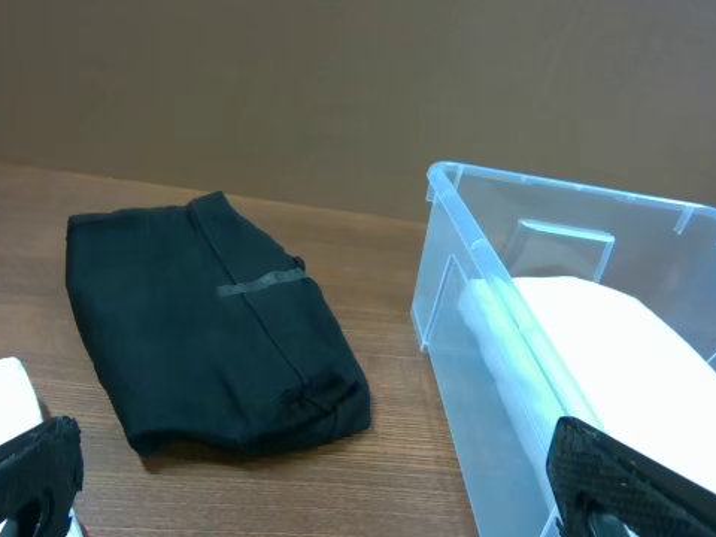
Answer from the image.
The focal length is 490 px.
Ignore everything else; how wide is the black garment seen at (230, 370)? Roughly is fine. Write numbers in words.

sixteen centimetres

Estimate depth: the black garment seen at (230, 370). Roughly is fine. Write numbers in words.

twenty-nine centimetres

